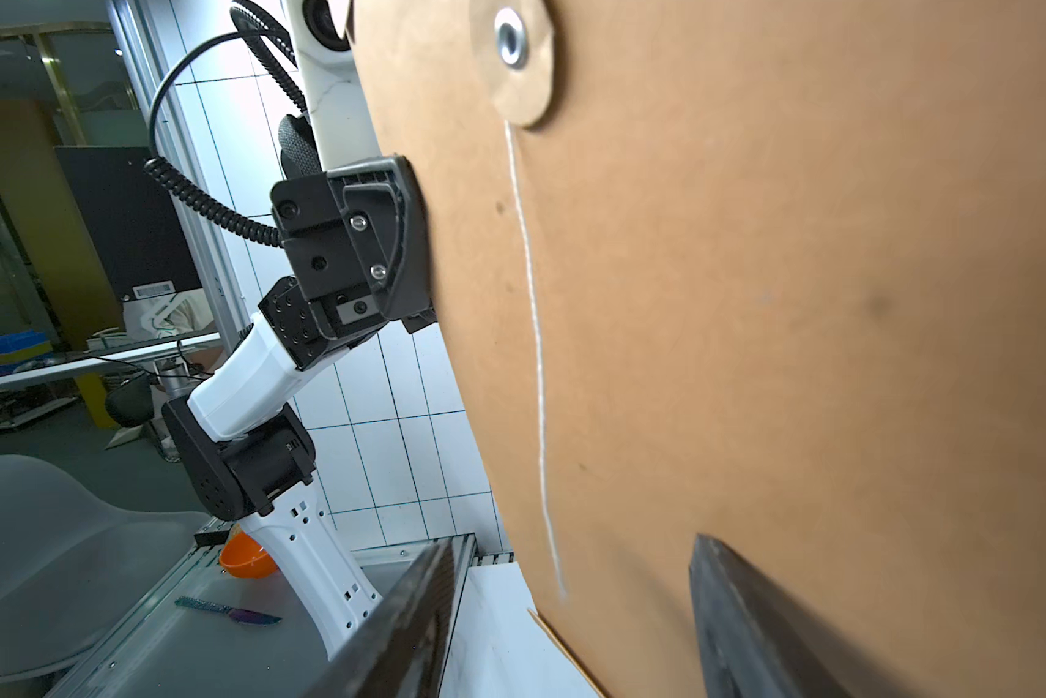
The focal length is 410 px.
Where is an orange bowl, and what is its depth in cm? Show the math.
Pixel: (246, 561)
Endpoints: (227, 542), (262, 577)
Span in pixels = √((262 - 227)² + (577 - 542)²) = 49 px
Real span ≈ 9.0 cm
Depth = focal length · real span / span in pixels = 410 · 9.0 / 49 = 75.3 cm
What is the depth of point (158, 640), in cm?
66.3
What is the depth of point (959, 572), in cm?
5.0
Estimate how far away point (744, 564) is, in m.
0.08
